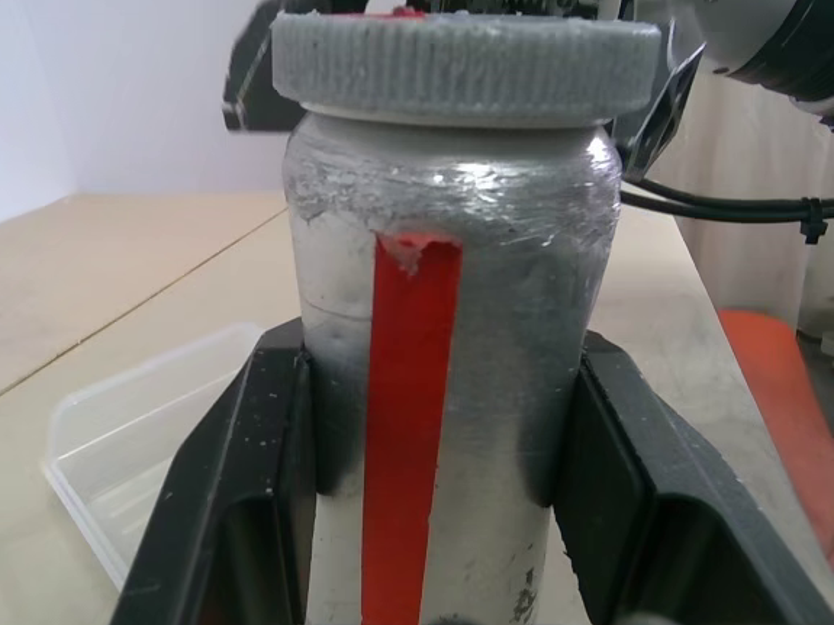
The real-world length of the lid comes to approximately 4 centimetres.
The true width of the lid is 1 centimetre.
The distance between the camera and the jar comes out to 7 centimetres.
